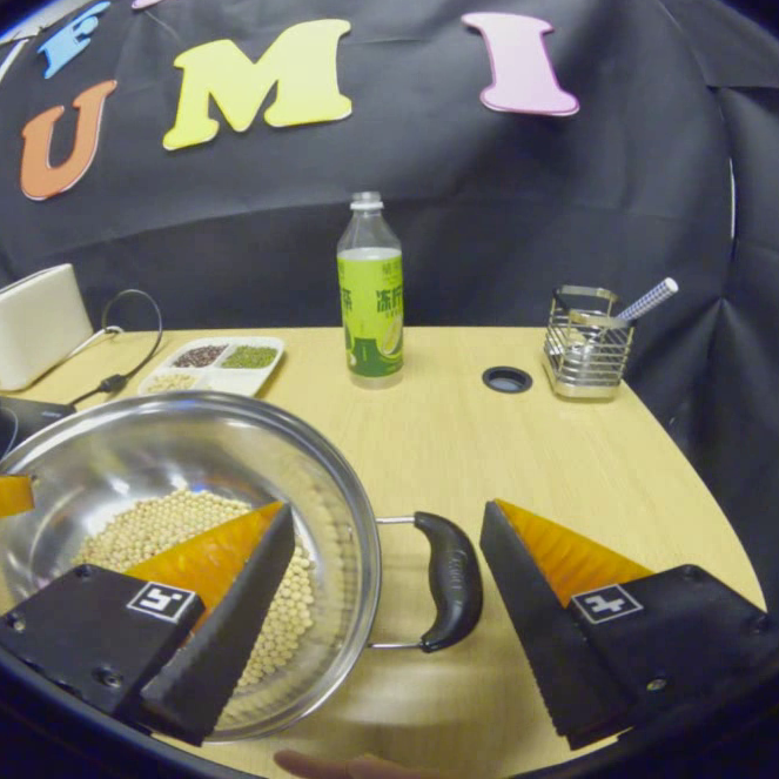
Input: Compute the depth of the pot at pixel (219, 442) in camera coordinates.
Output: 24.5 cm
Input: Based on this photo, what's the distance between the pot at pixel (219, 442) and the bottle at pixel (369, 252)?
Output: 22.5 cm
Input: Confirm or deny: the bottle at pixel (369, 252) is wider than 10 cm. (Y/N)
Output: N
